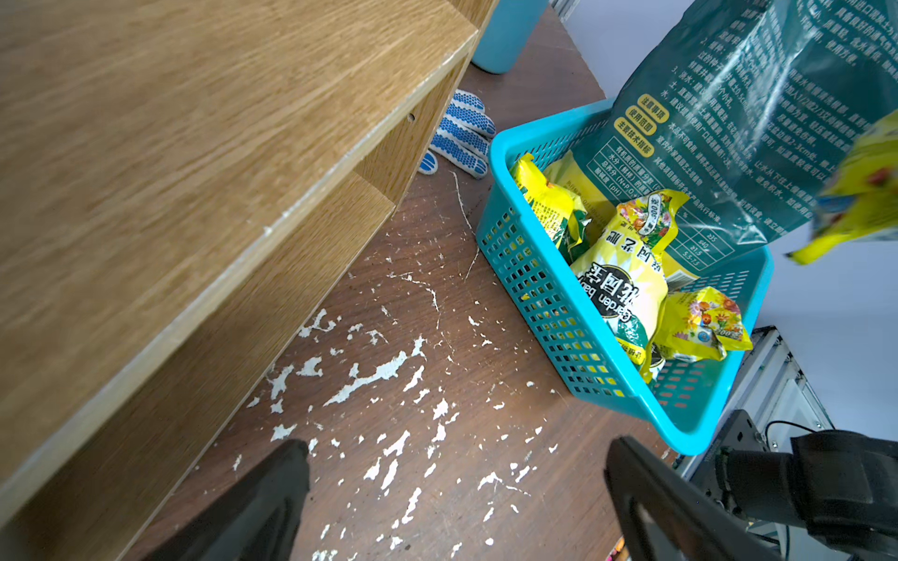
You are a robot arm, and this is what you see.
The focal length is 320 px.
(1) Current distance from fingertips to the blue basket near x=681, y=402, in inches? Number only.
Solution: 9.9
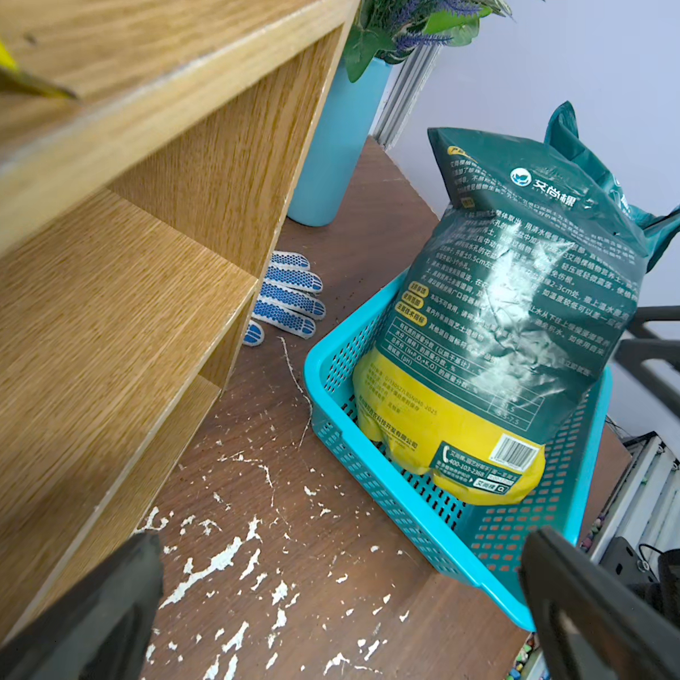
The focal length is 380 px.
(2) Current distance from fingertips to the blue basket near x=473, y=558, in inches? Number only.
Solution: 9.1
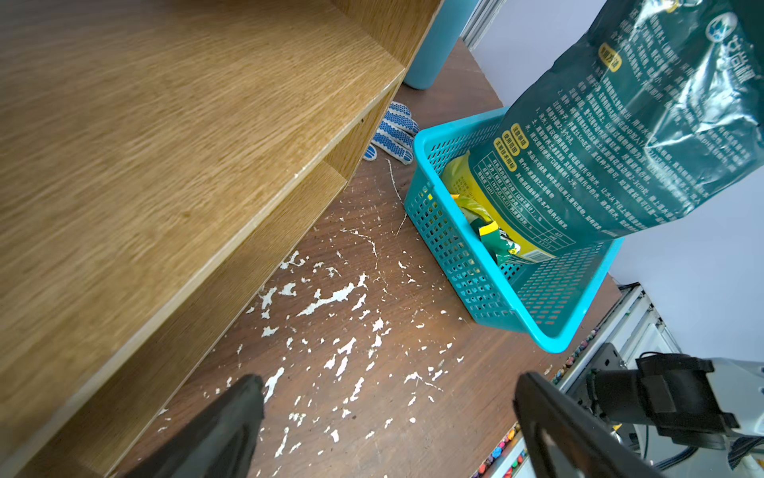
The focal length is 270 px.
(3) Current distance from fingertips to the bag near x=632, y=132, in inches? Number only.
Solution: 12.4
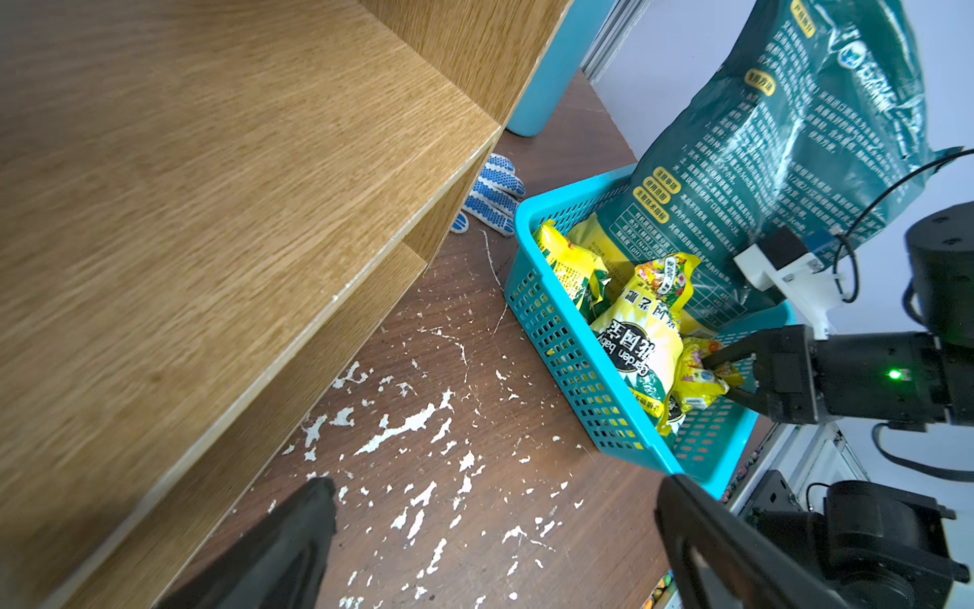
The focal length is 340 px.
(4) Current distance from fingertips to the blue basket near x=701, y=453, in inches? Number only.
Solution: 10.8
